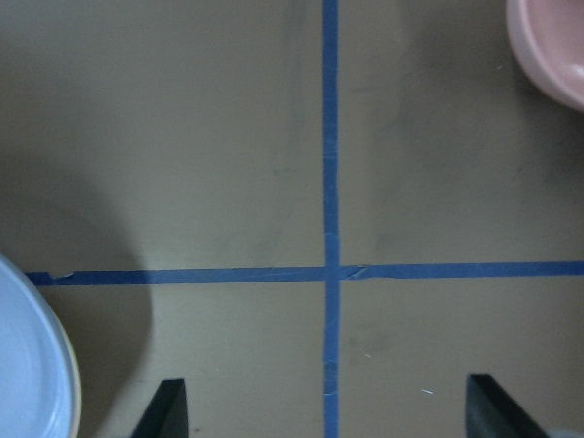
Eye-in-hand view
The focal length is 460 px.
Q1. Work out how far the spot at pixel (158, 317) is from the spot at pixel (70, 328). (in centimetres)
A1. About 6.1 cm.

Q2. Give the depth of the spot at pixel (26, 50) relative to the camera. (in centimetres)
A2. About 29.7 cm.

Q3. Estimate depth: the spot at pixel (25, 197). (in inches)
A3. About 12.0 in.

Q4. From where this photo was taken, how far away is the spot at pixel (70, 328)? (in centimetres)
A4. About 31.3 cm.

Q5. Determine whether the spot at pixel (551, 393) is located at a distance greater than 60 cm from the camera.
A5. No.

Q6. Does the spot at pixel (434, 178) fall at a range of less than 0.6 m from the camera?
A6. Yes.

